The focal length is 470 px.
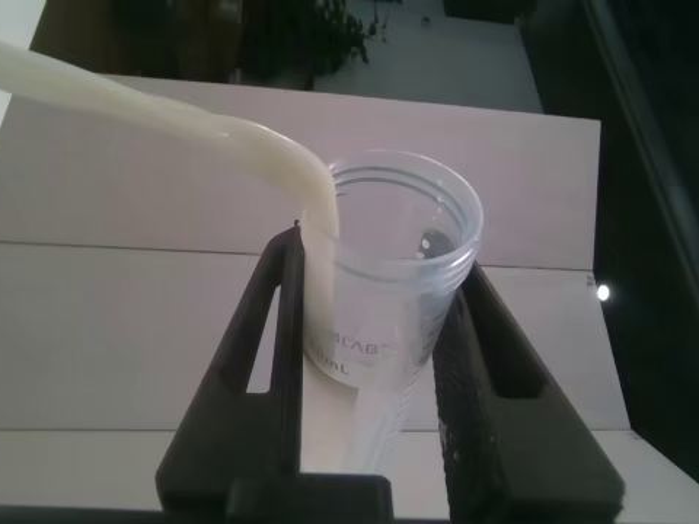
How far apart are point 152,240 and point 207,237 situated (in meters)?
0.123

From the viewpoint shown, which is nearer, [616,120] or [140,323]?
[140,323]

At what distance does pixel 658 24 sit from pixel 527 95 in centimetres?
89.1

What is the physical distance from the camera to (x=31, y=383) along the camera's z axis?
0.889 meters

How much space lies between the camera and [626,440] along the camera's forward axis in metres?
1.154

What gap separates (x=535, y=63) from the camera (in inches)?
150.07

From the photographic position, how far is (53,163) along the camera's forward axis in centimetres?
103.0

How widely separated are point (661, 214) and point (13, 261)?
2.999 meters

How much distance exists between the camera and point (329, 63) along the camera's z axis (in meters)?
3.398

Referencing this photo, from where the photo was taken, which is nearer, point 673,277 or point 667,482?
point 667,482

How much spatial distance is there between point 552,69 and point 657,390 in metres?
2.355

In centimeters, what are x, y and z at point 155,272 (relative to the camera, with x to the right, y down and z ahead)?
(-43.1, 2.4, 102.3)

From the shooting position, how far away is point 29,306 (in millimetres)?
945

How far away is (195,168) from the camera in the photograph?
109.7 cm

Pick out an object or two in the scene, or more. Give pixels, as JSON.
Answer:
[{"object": "stream", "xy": [153, 108]}]

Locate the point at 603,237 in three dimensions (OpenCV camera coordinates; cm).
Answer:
(154.2, -14.6, 294.9)

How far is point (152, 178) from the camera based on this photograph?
3.522 feet
